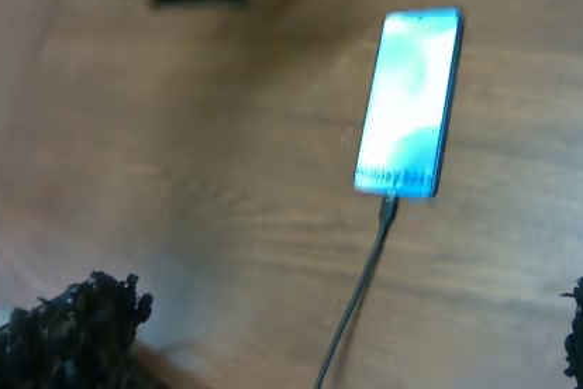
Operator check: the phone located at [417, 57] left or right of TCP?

Right

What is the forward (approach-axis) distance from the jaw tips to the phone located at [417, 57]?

31.3 centimetres

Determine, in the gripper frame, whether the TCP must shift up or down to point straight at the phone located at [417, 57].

Down

